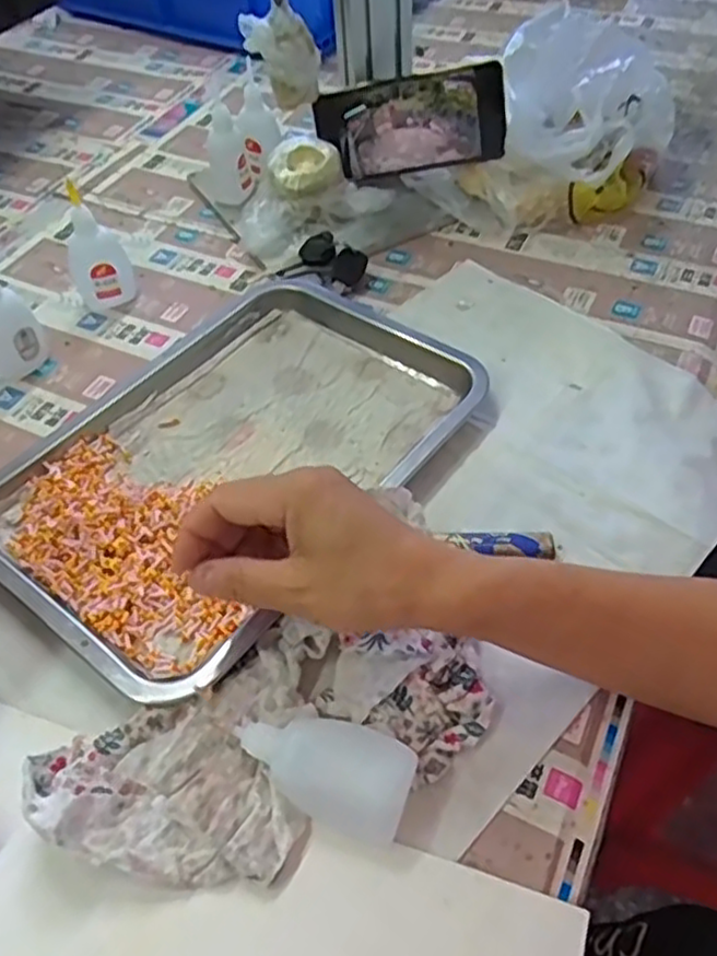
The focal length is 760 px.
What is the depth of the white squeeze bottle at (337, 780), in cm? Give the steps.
Opposite edges: (235, 732), (410, 791)
Actual size parallel to the image plane ≈ 8.6 cm
Apparent size = √((410 − 235)² + (791 − 732)²) = 185 px
Distance = focal length × actual size / apparent size = 760 × 8.6 / 185 = 35.3 cm
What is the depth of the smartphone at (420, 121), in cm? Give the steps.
Opposite edges: (316, 135), (505, 101)
Actual size parallel to the image plane ≈ 16.9 cm
Apparent size = √((505 − 316)² + (135 − 101)²) = 192 px
Distance = focal length × actual size / apparent size = 760 × 16.9 / 192 = 66.9 cm
